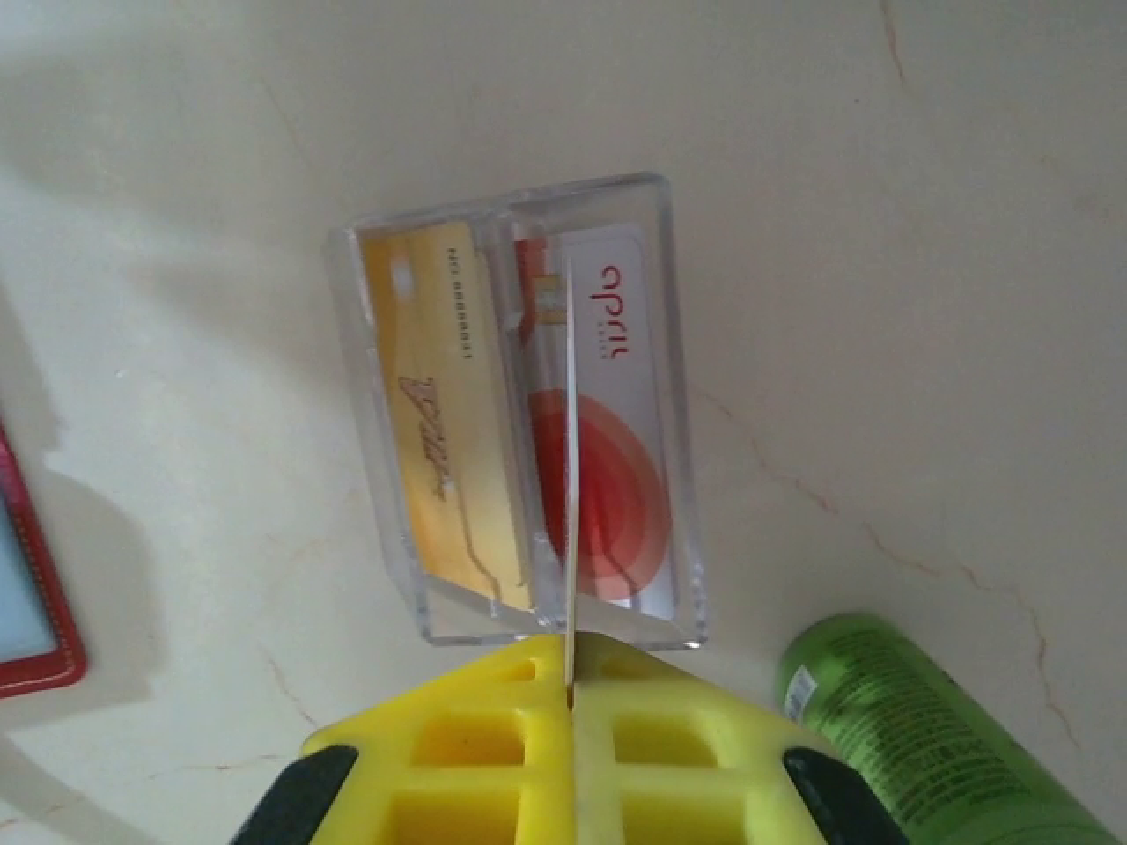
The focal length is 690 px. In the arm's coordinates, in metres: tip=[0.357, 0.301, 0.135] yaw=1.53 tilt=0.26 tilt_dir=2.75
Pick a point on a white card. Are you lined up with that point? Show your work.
White card: at (624, 439)
Where the gripper would land: (543, 505)
Error right in the image ≈ 0.017 m
Error up in the image ≈ 0.017 m
Image right, in the arm's axes = (cos(yaw), sin(yaw)) = (cos(1.53), sin(1.53)) = (0.041, 0.999)
Image up, in the arm's axes = (-sin(yaw), cos(yaw)) = (-0.999, 0.041)
Move = error right × image right + error up × image up = 0.017 × (0.041, 0.999) + 0.017 × (-0.999, 0.041) = (-0.016, 0.018) m
Goal = tip + move = (0.357, 0.301) + (-0.016, 0.018) = (0.341, 0.319) m
Length of the move = √((-0.016)² + 0.018²) = 0.024 m
Lined up (within 0.02 m)? 0.024 ≥ 0.02, so no
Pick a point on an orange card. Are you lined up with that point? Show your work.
Orange card: at (432, 405)
Where the gripper would land: (543, 505)
Error right in the image ≈ -0.026 m
Error up in the image ≈ 0.020 m
Image right, in the arm's axes = (cos(yaw), sin(yaw)) = (cos(1.53), sin(1.53)) = (0.041, 0.999)
Image up, in the arm's axes = (-sin(yaw), cos(yaw)) = (-0.999, 0.041)
Move = error right × image right + error up × image up = -0.026 × (0.041, 0.999) + 0.020 × (-0.999, 0.041) = (-0.021, -0.025) m
Goal = tip + move = (0.357, 0.301) + (-0.021, -0.025) = (0.336, 0.276) m
Length of the move = √((-0.021)² + (-0.025)²) = 0.033 m
Lined up (within 0.02 m)? 0.033 ≥ 0.02, so no
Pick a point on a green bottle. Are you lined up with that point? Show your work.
Green bottle: at (916, 740)
Where the gripper would land: (543, 505)
Error right in the image ≈ 0.093 m
Error up in the image ≈ -0.061 m
Image right, in the arm's axes = (cos(yaw), sin(yaw)) = (cos(1.53), sin(1.53)) = (0.041, 0.999)
Image up, in the arm's axes = (-sin(yaw), cos(yaw)) = (-0.999, 0.041)
Move = error right × image right + error up × image up = 0.093 × (0.041, 0.999) + (-0.061) × (-0.999, 0.041) = (0.065, 0.090) m
Goal = tip + move = (0.357, 0.301) + (0.065, 0.090) = (0.422, 0.391) m
Length of the move = √(0.065² + 0.090²) = 0.111 m
Lined up (within 0.02 m)? 0.111 ≥ 0.02, so no
